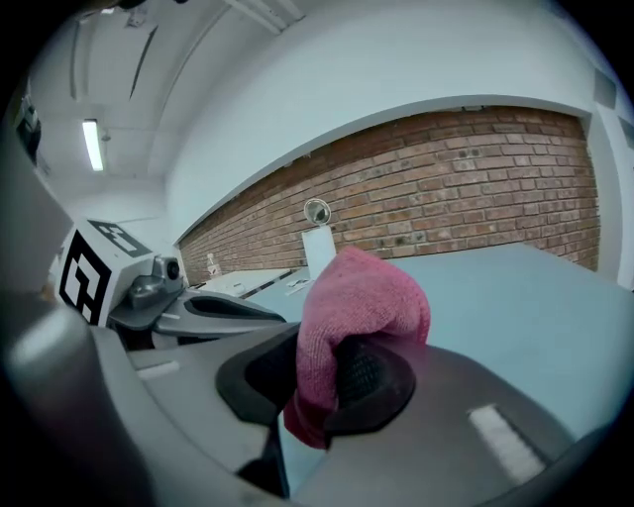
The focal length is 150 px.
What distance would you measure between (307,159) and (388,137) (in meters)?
0.468

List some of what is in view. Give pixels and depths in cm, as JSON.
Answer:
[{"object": "cloth", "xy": [362, 292], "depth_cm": 8.1}]

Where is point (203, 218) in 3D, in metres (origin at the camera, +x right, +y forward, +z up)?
(-1.360, 1.469, 0.366)

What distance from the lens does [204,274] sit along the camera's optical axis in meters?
1.978

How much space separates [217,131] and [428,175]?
5.503ft

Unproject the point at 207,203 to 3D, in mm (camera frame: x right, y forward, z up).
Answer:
(-1114, 1242, 458)

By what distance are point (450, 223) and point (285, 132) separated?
0.958 m

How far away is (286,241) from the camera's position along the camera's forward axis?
39.57 inches

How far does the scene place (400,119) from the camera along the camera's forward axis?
0.536m

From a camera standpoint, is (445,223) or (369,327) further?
(445,223)

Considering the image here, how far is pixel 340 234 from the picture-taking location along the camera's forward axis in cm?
81.3

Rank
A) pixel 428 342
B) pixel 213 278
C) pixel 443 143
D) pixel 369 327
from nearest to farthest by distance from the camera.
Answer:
pixel 369 327, pixel 428 342, pixel 443 143, pixel 213 278

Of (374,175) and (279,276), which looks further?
(279,276)

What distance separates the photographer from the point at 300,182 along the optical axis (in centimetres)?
86.7

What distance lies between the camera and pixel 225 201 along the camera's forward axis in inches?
46.53

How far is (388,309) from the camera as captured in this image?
72mm

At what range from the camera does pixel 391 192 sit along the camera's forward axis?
25.43 inches

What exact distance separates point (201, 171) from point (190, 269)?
7.085ft
